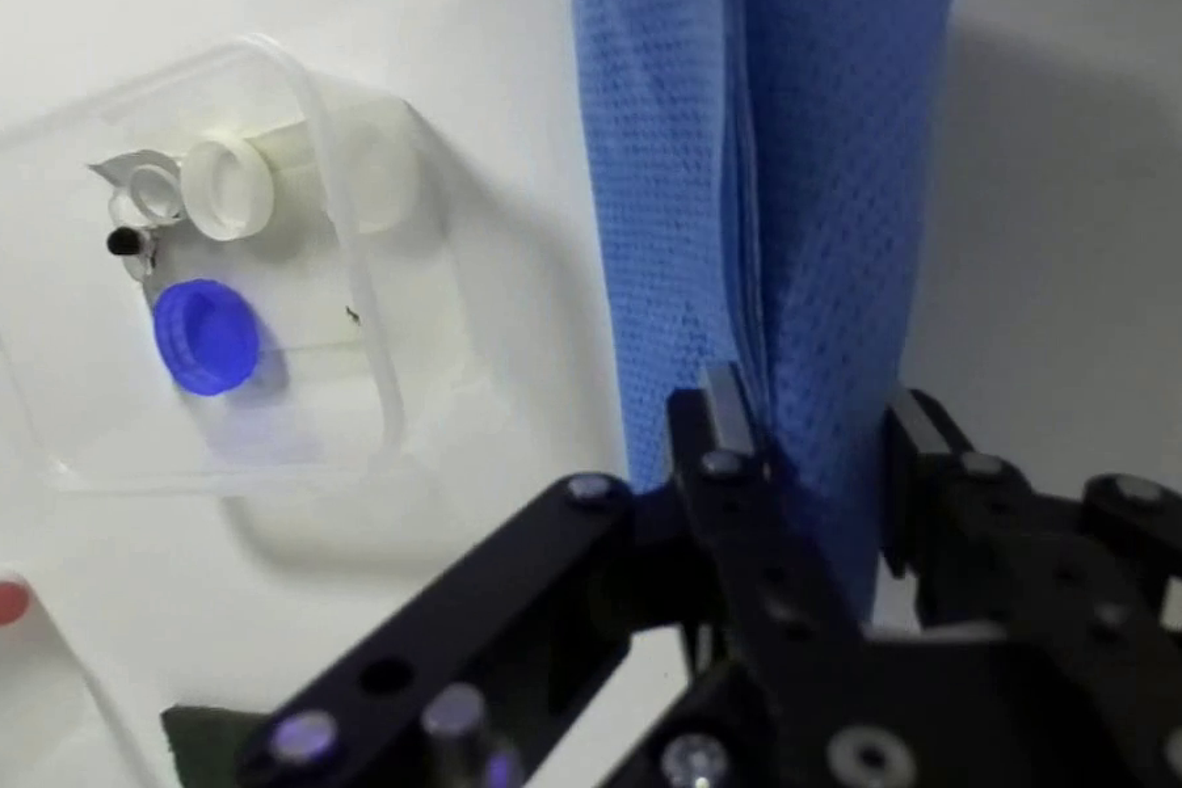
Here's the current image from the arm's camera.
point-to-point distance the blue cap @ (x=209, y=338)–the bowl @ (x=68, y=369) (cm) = 10
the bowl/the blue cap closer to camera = blue cap
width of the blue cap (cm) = 3
